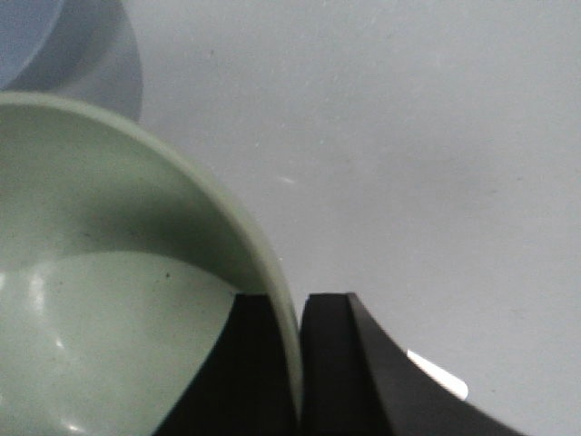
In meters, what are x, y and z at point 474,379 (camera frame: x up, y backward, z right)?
(-0.078, -0.206, 0.085)

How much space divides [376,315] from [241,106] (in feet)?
0.400

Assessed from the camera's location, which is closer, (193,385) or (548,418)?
(193,385)

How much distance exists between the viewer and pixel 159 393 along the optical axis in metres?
0.153

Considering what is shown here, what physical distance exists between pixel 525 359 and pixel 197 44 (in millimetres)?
217

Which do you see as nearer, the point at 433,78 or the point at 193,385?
the point at 193,385

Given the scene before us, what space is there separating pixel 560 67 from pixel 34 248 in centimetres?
22.8

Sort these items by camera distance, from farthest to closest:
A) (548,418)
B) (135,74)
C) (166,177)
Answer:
(135,74)
(548,418)
(166,177)

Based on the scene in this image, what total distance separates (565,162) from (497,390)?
107 mm

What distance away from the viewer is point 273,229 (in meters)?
0.221

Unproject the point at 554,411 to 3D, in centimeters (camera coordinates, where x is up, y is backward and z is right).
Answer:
(-9.0, -20.0, 11.8)

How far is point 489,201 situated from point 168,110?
0.163 m

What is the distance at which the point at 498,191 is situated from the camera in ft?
0.674

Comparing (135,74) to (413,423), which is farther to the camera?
(135,74)

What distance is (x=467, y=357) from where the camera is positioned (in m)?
0.206

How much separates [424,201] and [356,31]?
0.088 meters

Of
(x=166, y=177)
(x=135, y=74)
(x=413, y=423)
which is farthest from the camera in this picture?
(x=135, y=74)

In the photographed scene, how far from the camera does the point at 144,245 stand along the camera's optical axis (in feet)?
0.512

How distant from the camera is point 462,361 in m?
0.206

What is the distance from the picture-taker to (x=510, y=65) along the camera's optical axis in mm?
206

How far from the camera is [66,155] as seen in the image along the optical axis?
14.0 centimetres

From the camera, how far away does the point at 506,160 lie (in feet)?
0.673

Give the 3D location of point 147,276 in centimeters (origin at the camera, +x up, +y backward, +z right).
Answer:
(-2.4, -15.6, -4.9)
